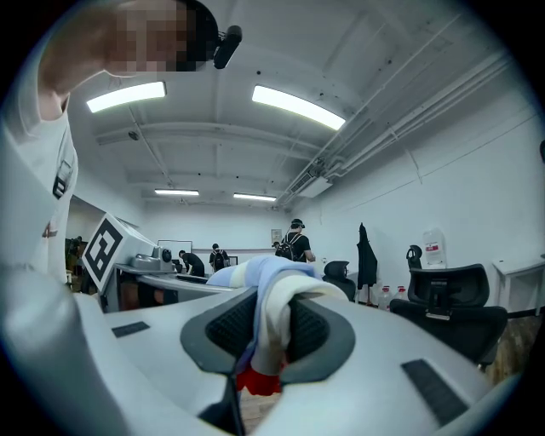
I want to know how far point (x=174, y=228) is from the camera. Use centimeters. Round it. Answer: 344
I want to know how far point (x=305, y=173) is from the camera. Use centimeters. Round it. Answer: 291
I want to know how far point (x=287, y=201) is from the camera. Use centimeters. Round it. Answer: 415
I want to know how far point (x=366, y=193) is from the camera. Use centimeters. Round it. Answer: 215
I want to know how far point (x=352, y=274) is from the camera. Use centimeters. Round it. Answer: 211
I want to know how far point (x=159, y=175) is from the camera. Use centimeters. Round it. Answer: 260
